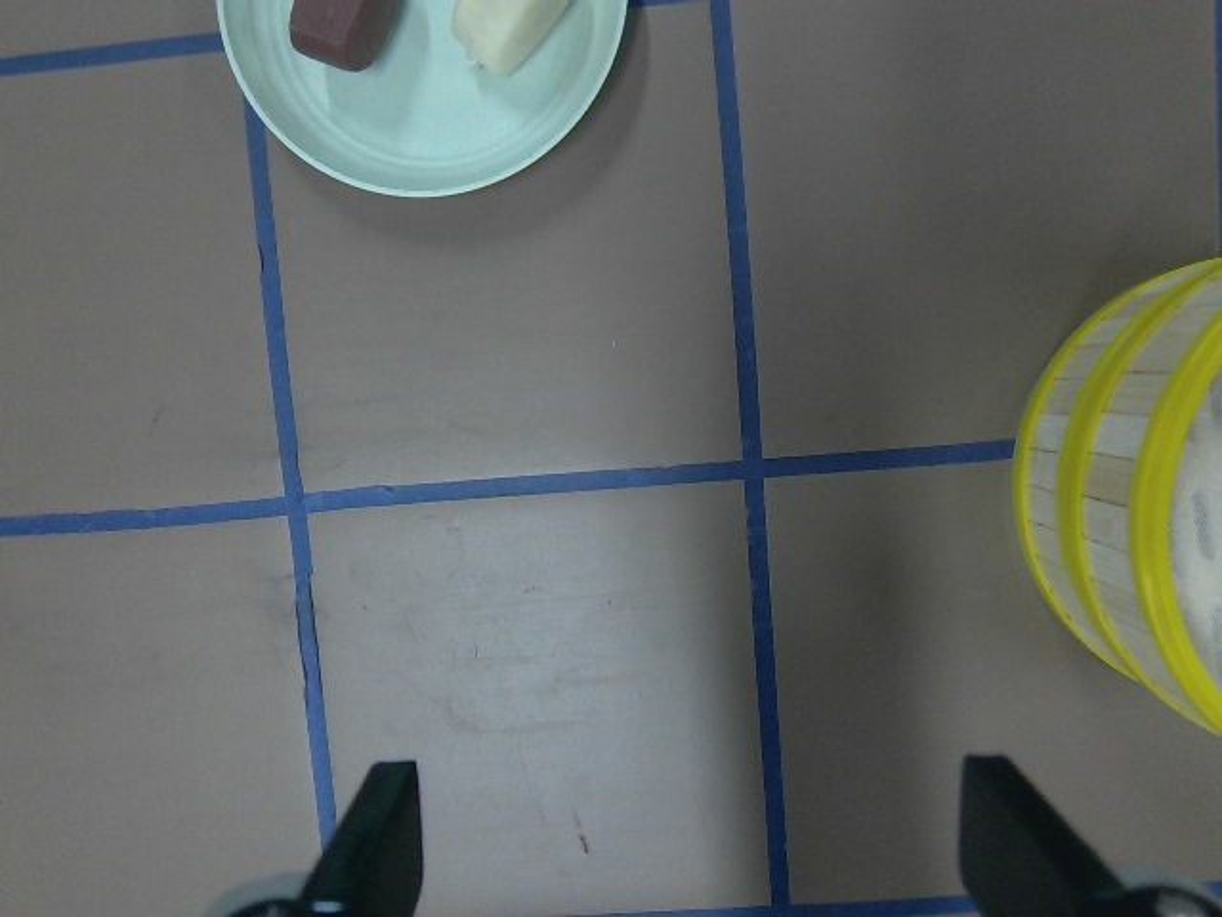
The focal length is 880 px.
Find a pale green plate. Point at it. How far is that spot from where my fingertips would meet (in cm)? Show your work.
Where the fingertips would meet: at (684, 778), depth: about 16.0 cm
Pale green plate: at (417, 125), depth: about 44.4 cm
Forward = object depth - fingertip depth = 44.4 - 16.0 = 28.4 cm
Right of the fingertips: about -11.4 cm
Down from the fingertips: about -22.6 cm
Distance = sqrt(forward^2 + right^2 + down^2) = sqrt(28.4^2 + (-11.4)^2 + (-22.6)^2) = 38.0 cm
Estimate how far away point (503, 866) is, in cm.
47.5
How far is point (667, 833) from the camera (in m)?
0.469
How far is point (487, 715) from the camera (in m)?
0.470
